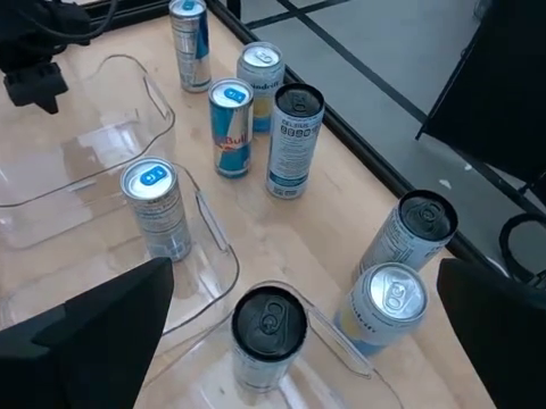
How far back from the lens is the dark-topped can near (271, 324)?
26.4 cm

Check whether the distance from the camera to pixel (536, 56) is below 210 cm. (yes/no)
Yes

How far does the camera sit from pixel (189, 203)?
50.4 cm

